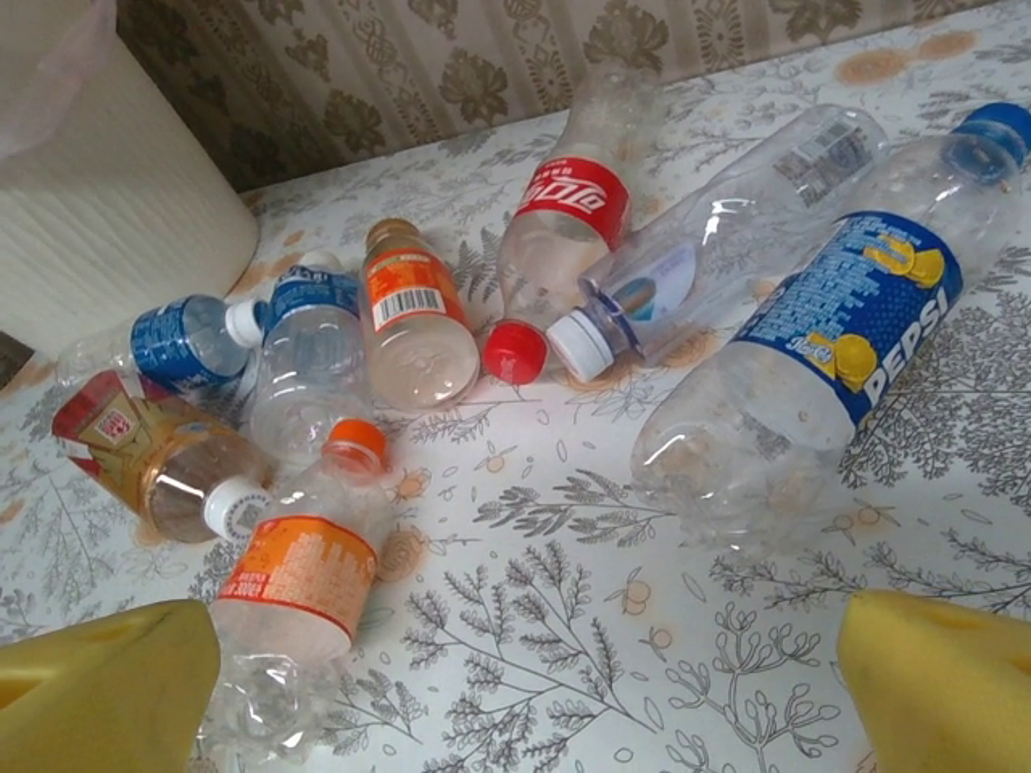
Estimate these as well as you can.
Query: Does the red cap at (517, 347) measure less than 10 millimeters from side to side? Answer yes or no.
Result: No
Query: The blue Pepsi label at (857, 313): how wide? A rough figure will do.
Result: 49 millimeters
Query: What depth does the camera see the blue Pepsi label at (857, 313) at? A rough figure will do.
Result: 219 millimeters
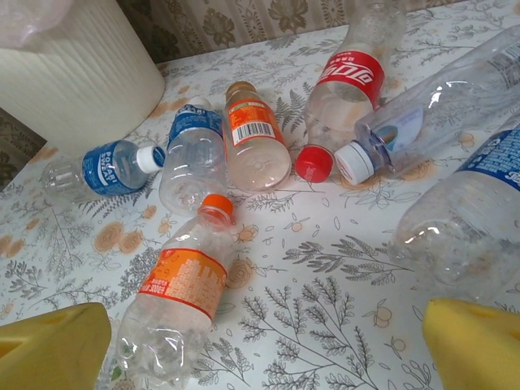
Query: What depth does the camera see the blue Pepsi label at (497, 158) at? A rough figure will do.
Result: 179 millimeters
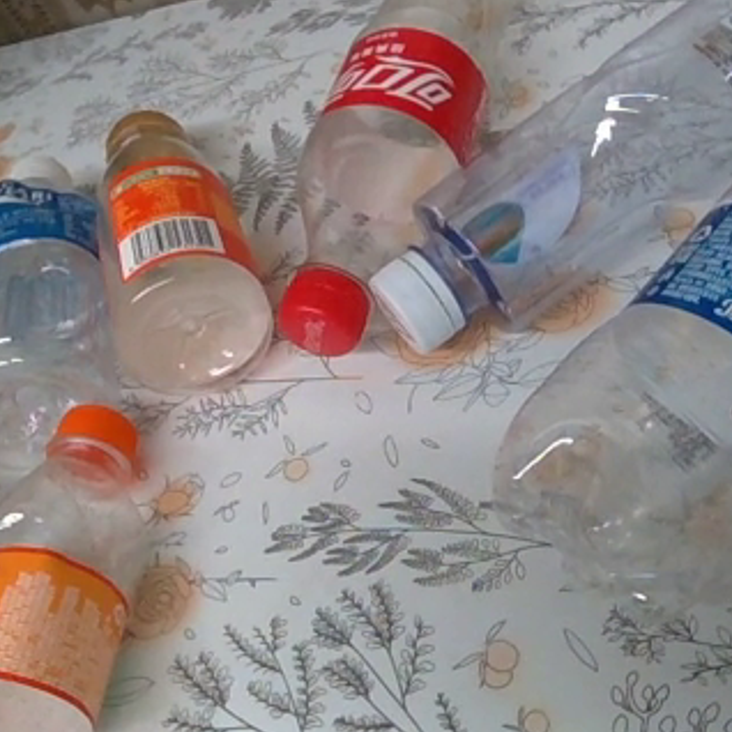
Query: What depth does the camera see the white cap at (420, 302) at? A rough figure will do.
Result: 290 millimeters
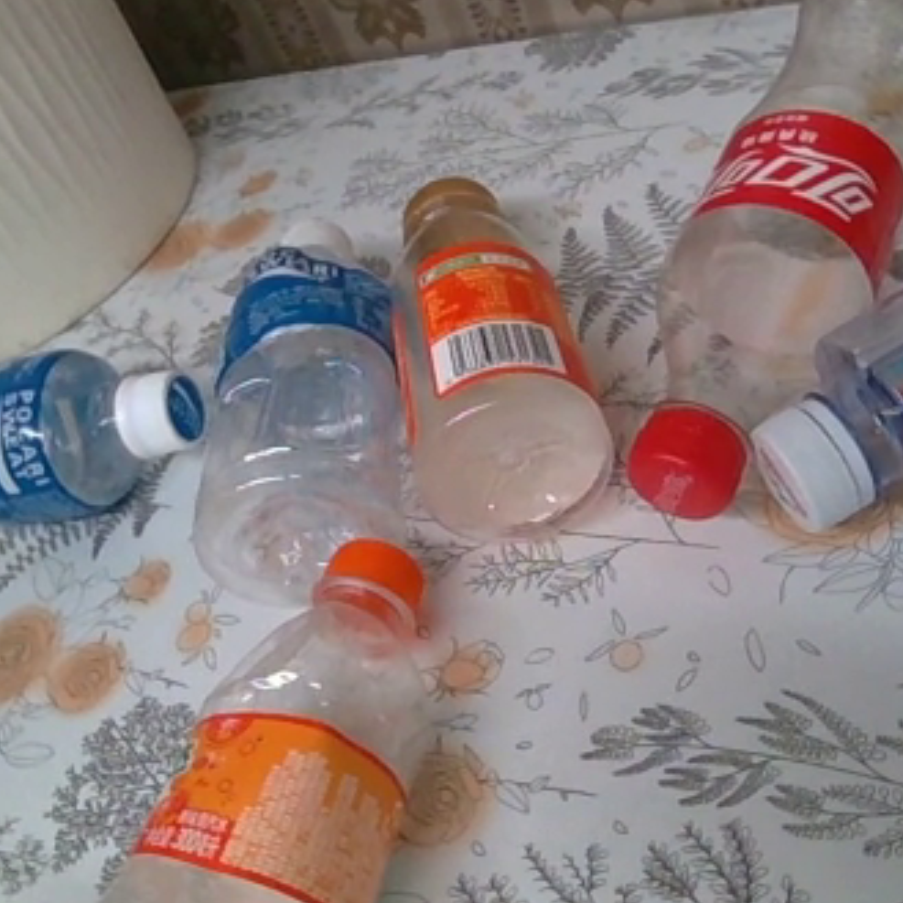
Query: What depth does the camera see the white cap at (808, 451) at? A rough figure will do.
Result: 269 millimeters
